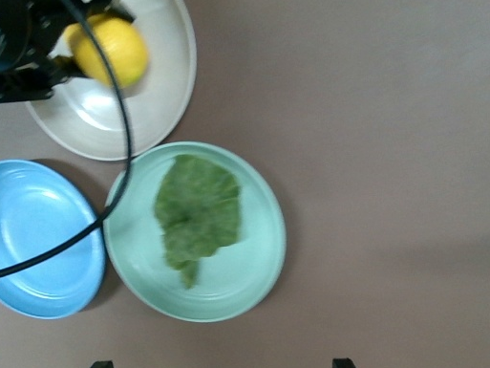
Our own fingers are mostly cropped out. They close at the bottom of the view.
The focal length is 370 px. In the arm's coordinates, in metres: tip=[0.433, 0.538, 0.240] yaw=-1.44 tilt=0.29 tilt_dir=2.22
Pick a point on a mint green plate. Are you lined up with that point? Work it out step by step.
Mint green plate: pixel (237, 277)
Going straight down, the gripper lands at: (292, 229)
Gap right in the image ≈ -0.056 m
Gap up in the image ≈ -0.051 m
Image right, in the arm's axes = (cos(yaw), sin(yaw)) = (cos(-1.44), sin(-1.44)) = (0.130, -0.991)
Image up, in the arm's axes = (-sin(yaw), cos(yaw)) = (0.991, 0.130)
Move = gap right × image right + gap up × image up = -0.056 × (0.130, -0.991) + (-0.051) × (0.991, 0.130) = (-0.058, 0.049) m
New position = tip + move = (0.433, 0.538) + (-0.058, 0.049) = (0.375, 0.587) m
Length of the move = √((-0.058)² + 0.049²) = 0.076 m
Lined up (within 0.02 m)? 0.076 ≥ 0.02, so no
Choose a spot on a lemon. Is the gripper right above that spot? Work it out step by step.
Lemon: pixel (124, 46)
Going straight down, the gripper lands at: (292, 229)
Gap right in the image ≈ -0.144 m
Gap up in the image ≈ 0.174 m
Image right, in the arm's axes = (cos(yaw), sin(yaw)) = (cos(-1.44), sin(-1.44)) = (0.130, -0.991)
Image up, in the arm's axes = (-sin(yaw), cos(yaw)) = (0.991, 0.130)
Move = gap right × image right + gap up × image up = -0.144 × (0.130, -0.991) + 0.174 × (0.991, 0.130) = (0.154, 0.165) m
New position = tip + move = (0.433, 0.538) + (0.154, 0.165) = (0.587, 0.703) m
Length of the move = √(0.154² + 0.165²) = 0.226 m
Lined up (within 0.02 m)? 0.226 ≥ 0.02, so no
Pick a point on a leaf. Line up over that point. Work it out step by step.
Leaf: pixel (196, 201)
Going straight down, the gripper lands at: (292, 229)
Gap right in the image ≈ -0.096 m
Gap up in the image ≈ 0.032 m
Image right, in the arm's axes = (cos(yaw), sin(yaw)) = (cos(-1.44), sin(-1.44)) = (0.130, -0.991)
Image up, in the arm's axes = (-sin(yaw), cos(yaw)) = (0.991, 0.130)
Move = gap right × image right + gap up × image up = -0.096 × (0.130, -0.991) + 0.032 × (0.991, 0.130) = (0.019, 0.099) m
New position = tip + move = (0.433, 0.538) + (0.019, 0.099) = (0.452, 0.637) m
Length of the move = √(0.019² + 0.099²) = 0.101 m
Lined up before moving (within 0.02 m)? 0.101 ≥ 0.02, so no
